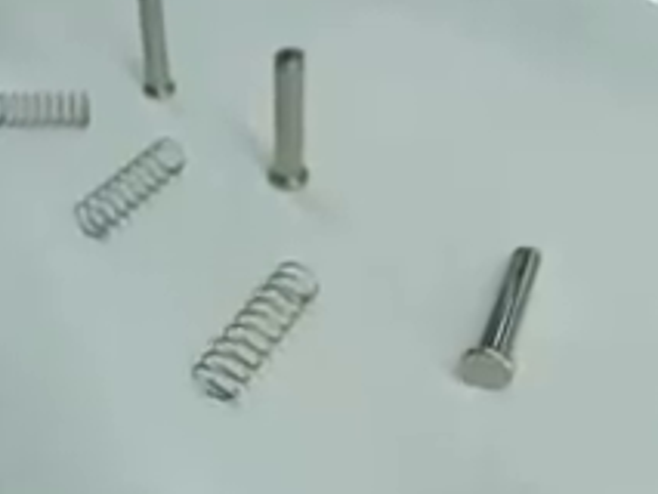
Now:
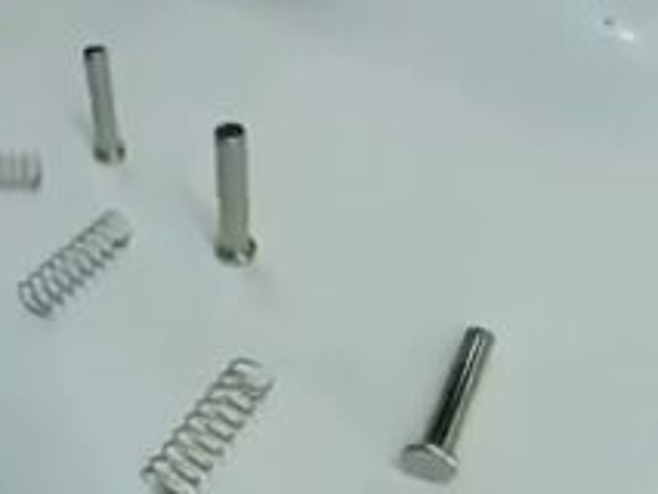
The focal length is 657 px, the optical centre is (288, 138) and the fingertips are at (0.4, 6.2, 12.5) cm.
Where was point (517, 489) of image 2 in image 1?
[568, 404]
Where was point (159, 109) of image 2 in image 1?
[205, 53]
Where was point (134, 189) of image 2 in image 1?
[185, 122]
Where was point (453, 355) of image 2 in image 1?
[503, 270]
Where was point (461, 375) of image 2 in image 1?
[513, 287]
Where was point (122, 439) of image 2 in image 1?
[174, 348]
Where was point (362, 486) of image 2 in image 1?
[414, 389]
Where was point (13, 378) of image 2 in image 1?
[64, 299]
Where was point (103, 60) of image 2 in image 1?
out of view
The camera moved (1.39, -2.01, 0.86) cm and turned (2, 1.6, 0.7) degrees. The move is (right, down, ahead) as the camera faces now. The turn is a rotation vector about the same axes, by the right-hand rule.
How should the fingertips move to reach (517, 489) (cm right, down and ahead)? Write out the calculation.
Match in image 1: (568, 404)
Lens distortion: too large to triangulate
Depth ≈ 17.3 cm
Right of the camera ≈ 7.1 cm
Down from the camera ≈ 10.9 cm
Offset = (right, down, depth) − fingertips = (7.1, 10.9, 17.3) − (0.4, 6.2, 12.5) = (6.7, 4.7, 4.8) cm
If I closed now, would that point be between the fingertips? no
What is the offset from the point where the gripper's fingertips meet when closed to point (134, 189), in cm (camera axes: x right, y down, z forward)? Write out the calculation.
Match in image 1: (185, 122)
Lens distortion: small
Without the rotation = (185, 122) rotated by (-2, -1.6, -0.7) degrees = (166, 146)
Shift in y = 146 − 189 = -43 px
Pixels from centre = 146 − 138 = 8 px
Depth = (focal length × move down − pixels from centre × move ahead) ÷ shift = (657 × (-2.01) − 8 × 0.86) ÷ (-43) = (-1320.57 − 6.88) ÷ (-43) = -1327.45 ÷ (-43) = 30.9 cm
Right of the camera ≈ -7.4 cm
Down from the camera ≈ 2.5 cm
Offset = (right, down, depth) − fingertips = (-7.4, 2.5, 30.9) − (0.4, 6.2, 12.5) = (-7.8, -3.7, 18.4) cm
If I closed now, would that point be between the fingertips? no
